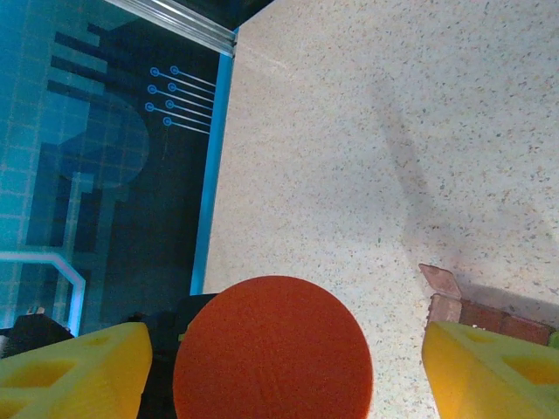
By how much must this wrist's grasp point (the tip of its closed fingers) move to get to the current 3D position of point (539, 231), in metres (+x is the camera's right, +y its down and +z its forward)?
(0.196, -0.020, 0.166)

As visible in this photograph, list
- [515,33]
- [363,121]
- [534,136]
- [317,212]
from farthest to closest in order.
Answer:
[317,212] → [363,121] → [515,33] → [534,136]

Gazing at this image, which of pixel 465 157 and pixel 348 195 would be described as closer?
pixel 465 157

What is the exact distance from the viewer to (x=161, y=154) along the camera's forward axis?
702 mm

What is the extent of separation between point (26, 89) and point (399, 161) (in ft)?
1.979

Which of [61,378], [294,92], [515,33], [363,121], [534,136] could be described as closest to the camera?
[61,378]

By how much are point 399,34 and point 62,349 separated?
0.429 metres

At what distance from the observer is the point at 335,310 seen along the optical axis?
0.280ft

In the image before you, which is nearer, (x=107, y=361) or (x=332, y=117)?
(x=107, y=361)

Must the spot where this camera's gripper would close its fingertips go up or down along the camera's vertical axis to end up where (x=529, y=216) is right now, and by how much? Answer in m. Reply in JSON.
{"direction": "up", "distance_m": 0.032}

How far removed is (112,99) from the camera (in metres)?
0.643

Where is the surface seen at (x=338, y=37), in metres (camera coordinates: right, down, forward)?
(0.079, -0.239, 0.464)

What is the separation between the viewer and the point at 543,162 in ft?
0.861

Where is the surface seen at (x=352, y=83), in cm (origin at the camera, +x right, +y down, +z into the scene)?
(9.1, -16.5, 43.4)

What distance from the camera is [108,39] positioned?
2.090 feet

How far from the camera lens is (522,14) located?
0.945ft

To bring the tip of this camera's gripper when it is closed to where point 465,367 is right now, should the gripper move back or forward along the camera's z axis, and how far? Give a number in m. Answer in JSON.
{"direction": "back", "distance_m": 0.019}

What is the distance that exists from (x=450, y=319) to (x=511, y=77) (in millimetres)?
212

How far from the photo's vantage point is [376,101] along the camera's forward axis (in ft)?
1.306

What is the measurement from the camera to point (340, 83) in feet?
1.479

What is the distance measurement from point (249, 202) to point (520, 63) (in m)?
0.407

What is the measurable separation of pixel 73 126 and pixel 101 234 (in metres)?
0.200

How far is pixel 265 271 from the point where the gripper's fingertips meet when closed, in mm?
435

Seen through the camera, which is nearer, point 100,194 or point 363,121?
point 363,121

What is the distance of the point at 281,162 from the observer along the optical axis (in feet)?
1.734

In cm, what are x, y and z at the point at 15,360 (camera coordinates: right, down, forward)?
(-5.4, 3.0, 6.9)

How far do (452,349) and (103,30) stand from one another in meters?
0.763
